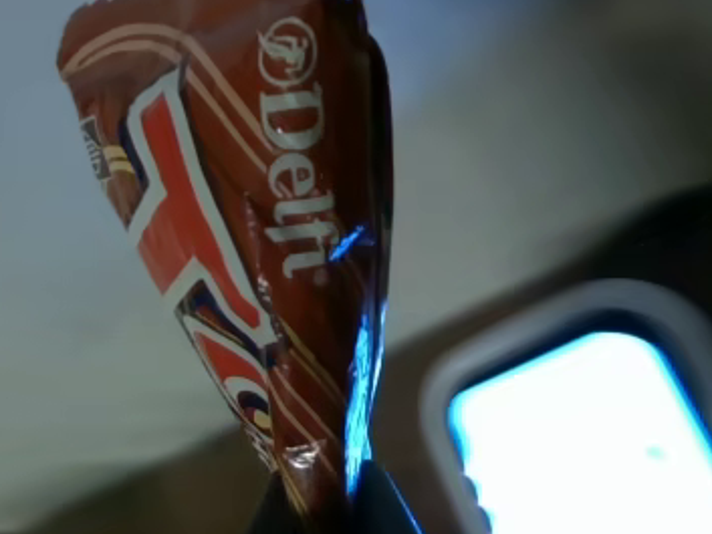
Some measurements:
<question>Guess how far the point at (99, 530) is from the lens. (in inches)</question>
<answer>About 22.6in.</answer>
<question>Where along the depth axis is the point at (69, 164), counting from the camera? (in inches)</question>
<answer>It's roughly 7.2in from the lens.</answer>
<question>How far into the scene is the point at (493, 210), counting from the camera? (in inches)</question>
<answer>About 9.2in from the camera.</answer>
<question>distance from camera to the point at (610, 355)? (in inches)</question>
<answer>6.7in or so.</answer>
